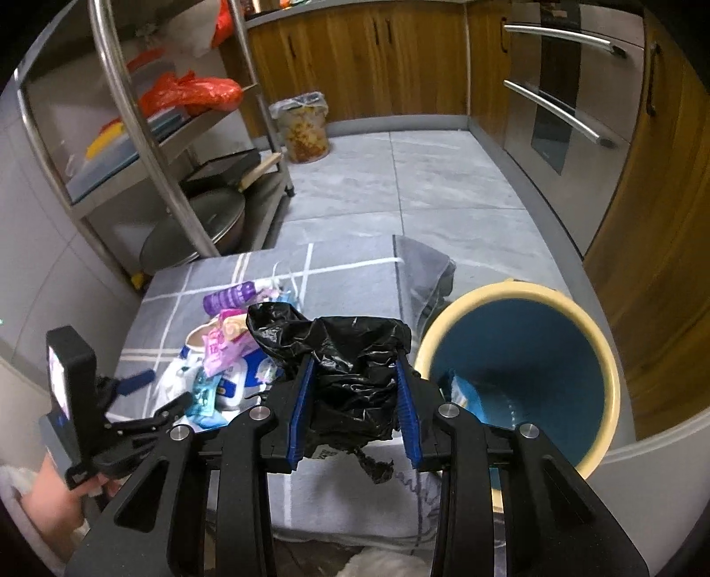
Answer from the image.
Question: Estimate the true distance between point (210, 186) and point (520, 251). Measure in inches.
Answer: About 36.9in

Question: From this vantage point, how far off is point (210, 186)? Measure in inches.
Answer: About 27.9in

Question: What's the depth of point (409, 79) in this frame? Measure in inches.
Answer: About 40.1in

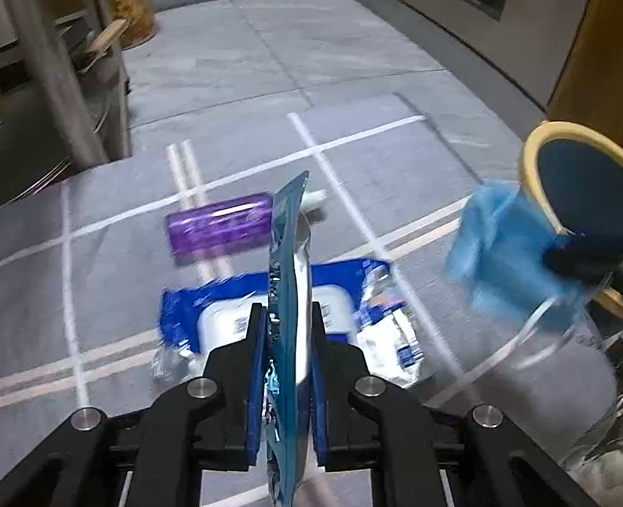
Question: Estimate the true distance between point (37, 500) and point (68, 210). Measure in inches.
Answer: About 12.8in

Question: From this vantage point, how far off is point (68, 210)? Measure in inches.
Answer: About 11.7in

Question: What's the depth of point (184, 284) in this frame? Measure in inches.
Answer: About 10.6in

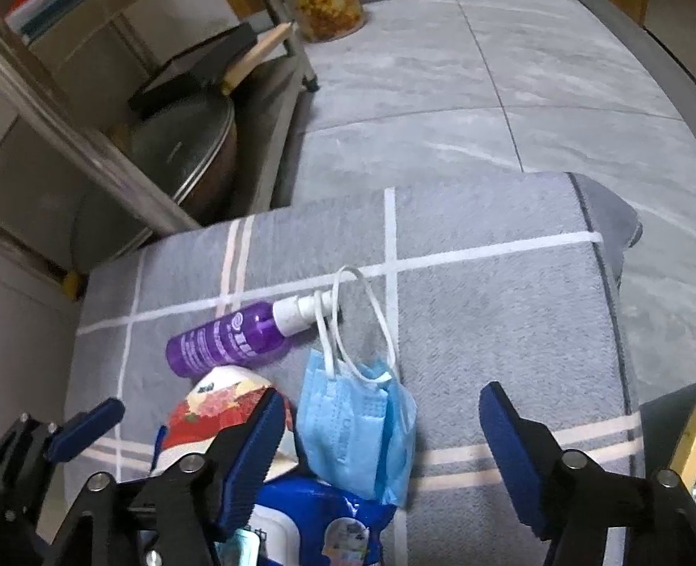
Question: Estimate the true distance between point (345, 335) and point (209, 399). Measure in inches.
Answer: About 3.8in

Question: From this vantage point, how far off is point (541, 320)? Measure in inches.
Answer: About 6.9in

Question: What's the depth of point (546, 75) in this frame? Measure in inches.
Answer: About 22.4in

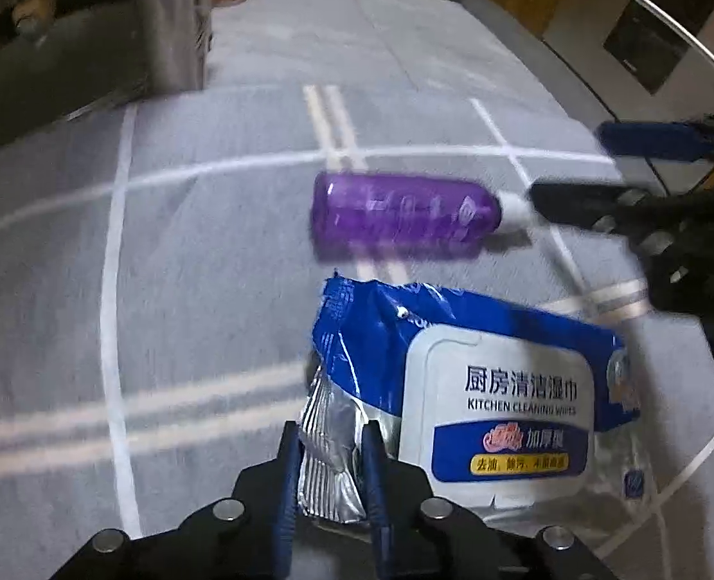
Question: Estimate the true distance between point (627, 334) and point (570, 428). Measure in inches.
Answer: About 4.2in

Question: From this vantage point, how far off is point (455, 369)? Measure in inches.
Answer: About 5.1in

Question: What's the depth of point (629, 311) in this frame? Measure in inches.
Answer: About 8.3in

